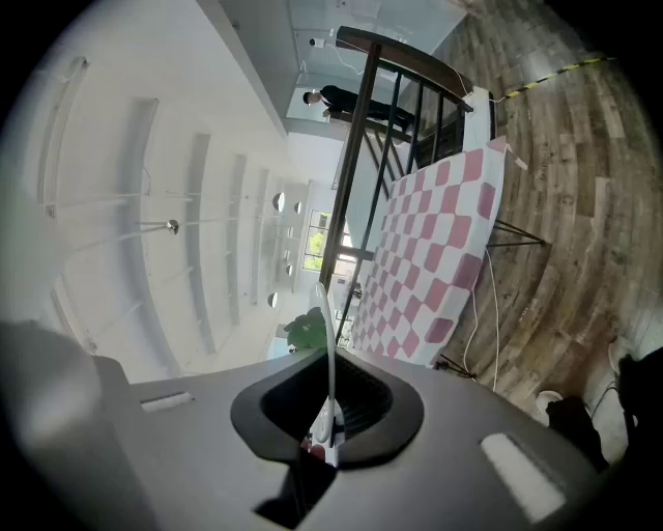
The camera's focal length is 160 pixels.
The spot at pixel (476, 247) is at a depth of 1 ft.
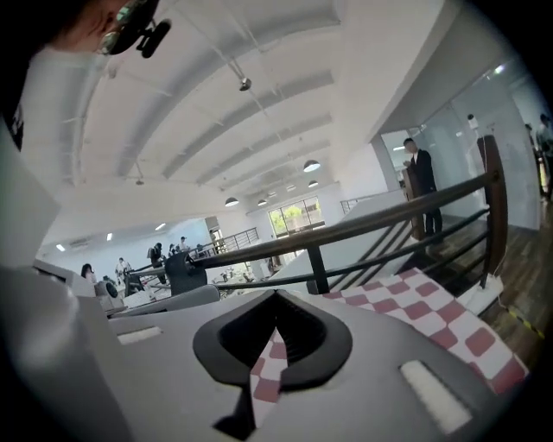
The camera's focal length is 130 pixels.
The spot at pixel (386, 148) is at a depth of 7 ft.
